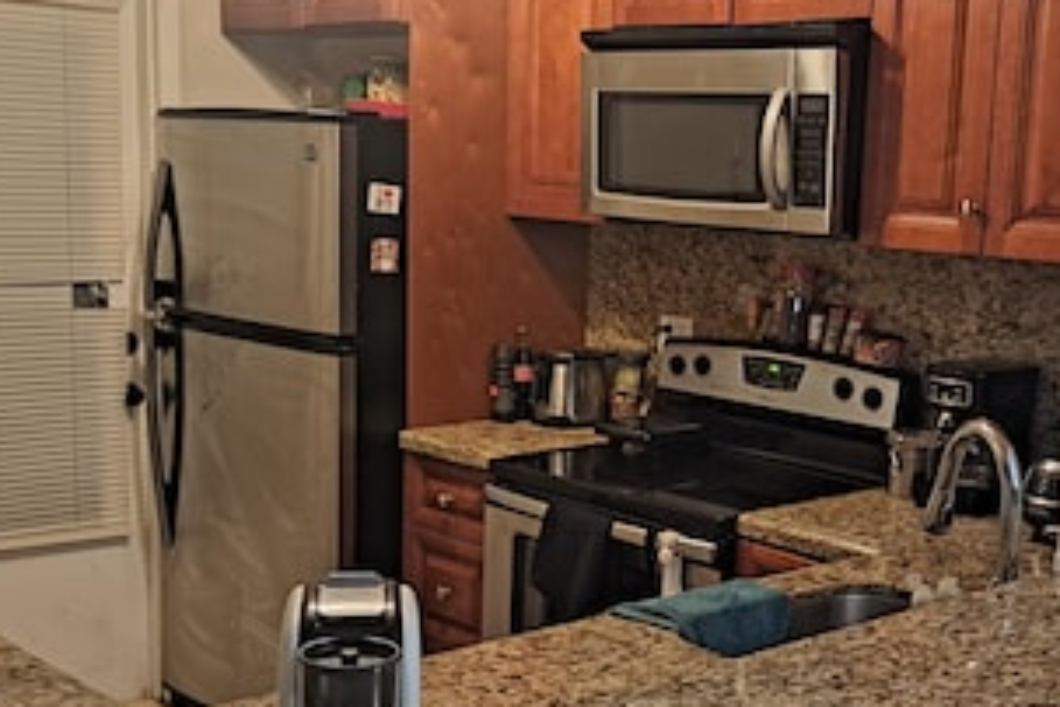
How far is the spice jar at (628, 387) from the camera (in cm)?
399.6
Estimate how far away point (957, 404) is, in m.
3.211
